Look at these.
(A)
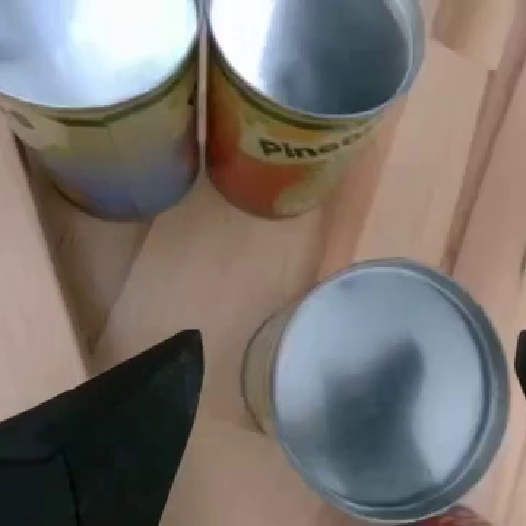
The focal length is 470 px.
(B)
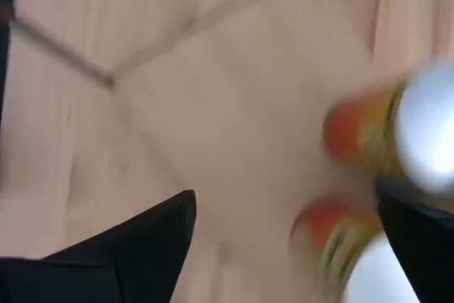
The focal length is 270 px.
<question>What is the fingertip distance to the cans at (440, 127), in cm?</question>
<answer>That's about 9.3 centimetres.</answer>
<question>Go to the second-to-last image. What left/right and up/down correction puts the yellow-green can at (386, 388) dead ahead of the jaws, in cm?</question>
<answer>It needs 0.5 centimetres to the right and 1.6 centimetres down.</answer>
